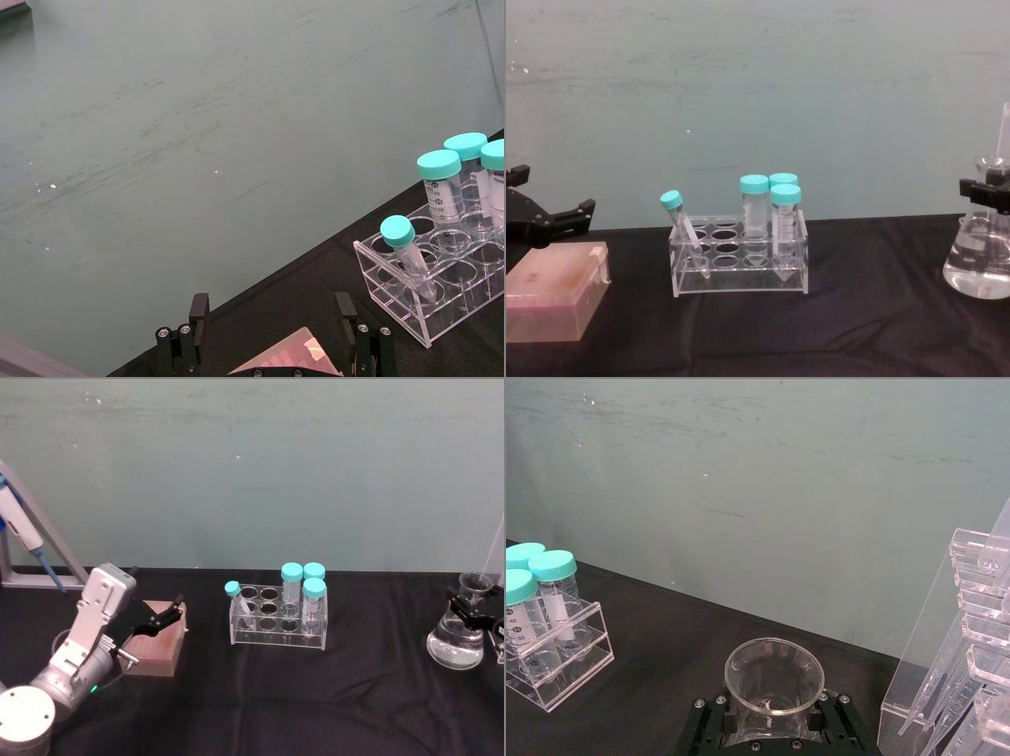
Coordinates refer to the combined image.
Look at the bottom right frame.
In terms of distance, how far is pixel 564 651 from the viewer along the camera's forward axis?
0.937 ft

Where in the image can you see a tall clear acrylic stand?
(971, 646)

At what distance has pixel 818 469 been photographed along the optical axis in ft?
2.112

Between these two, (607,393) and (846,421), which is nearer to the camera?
(846,421)

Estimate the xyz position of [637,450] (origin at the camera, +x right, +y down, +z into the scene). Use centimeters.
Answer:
(-30.5, -30.3, 79.1)

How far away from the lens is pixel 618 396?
0.739m

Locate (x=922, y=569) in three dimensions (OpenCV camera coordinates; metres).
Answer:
(0.358, 0.002, 0.667)

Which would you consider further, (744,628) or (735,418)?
(735,418)

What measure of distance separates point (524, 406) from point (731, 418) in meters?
0.645

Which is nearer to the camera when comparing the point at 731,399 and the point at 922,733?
the point at 922,733

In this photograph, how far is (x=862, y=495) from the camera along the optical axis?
0.636 metres

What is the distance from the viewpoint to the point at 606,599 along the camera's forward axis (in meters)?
0.418

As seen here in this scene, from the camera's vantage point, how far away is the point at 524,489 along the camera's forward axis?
104.5cm

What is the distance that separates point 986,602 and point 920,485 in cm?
51.1

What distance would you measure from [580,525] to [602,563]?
0.146 meters

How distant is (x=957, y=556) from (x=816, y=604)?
64.3 cm

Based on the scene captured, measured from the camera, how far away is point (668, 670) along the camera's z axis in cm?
32.3

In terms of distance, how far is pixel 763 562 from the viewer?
0.819 metres
